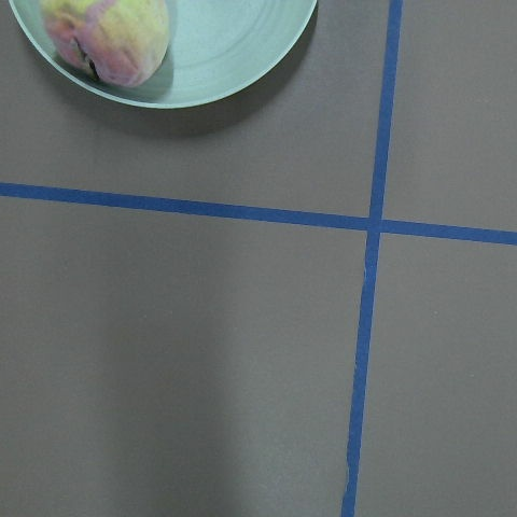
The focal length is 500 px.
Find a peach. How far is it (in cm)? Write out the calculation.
Position in the image: (108, 38)
Endpoints: (54, 44), (168, 44)
Size in the image = 168 − 54 = 114 px
Physical size ≈ 7.2 cm
Distance from the camera = focal length × physical size ÷ size in the image = 500 × 7.2 ÷ 114 = 31.6 cm
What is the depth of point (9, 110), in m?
0.371
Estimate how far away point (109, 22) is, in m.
0.308
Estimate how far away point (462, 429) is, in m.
0.392
